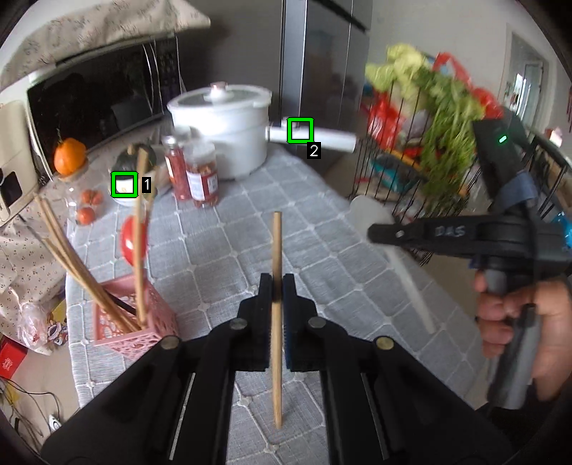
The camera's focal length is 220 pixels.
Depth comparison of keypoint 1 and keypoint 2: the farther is keypoint 2.
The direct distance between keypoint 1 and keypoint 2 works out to 394 mm.
